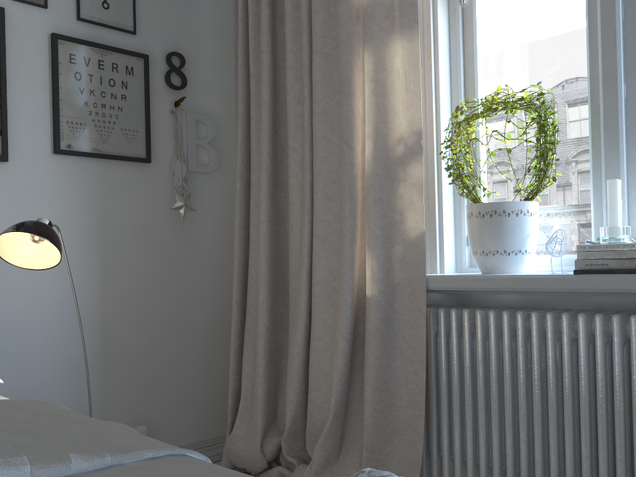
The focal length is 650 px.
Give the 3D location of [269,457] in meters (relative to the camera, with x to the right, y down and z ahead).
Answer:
(-0.17, 0.76, 2.23)

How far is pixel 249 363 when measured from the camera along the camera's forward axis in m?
2.32

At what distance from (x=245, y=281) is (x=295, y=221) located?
13.6 inches

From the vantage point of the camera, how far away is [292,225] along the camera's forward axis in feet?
7.35

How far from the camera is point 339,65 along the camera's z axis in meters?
2.06

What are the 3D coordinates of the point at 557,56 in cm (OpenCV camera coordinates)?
(73, -55, 196)

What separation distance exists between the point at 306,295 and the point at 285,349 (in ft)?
0.88

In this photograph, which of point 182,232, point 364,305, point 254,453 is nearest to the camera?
point 364,305

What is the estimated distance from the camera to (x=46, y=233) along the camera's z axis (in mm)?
1591

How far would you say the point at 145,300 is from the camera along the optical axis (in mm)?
2475

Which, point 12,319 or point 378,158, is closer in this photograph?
point 378,158

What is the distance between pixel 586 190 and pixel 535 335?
489 millimetres

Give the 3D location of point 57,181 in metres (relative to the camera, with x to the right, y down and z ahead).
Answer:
(-0.90, -0.20, 2.27)

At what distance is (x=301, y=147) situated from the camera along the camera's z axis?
7.38 ft

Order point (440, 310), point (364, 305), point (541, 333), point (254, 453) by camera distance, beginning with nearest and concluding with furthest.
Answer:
point (541, 333) < point (440, 310) < point (364, 305) < point (254, 453)

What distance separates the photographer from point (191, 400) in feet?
8.50

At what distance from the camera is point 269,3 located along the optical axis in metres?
2.34

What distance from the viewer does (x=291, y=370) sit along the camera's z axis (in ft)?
7.09

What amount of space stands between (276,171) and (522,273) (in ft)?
3.13

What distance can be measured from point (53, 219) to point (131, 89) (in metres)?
0.58

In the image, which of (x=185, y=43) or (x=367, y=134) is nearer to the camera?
(x=367, y=134)

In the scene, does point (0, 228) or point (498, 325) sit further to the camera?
point (0, 228)

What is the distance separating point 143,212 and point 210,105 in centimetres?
56
